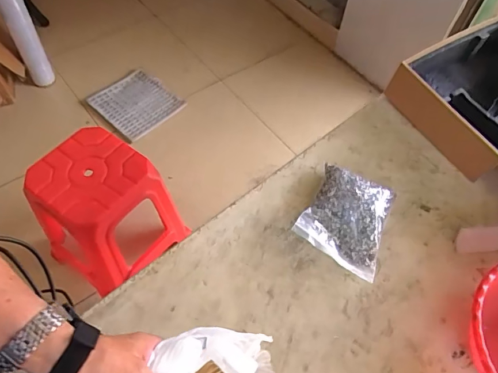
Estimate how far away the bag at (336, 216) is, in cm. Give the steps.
Endpoints: (292, 227), (375, 273)
Physical span ~ 16.1 cm
Apparent span = sqrt((375 - 292)**2 + (273 - 227)**2) = 95 px
Focal length ~ 400 px
Depth = focal length * physical span / apparent span = 400 * 16.1 / 95 = 67.8 cm
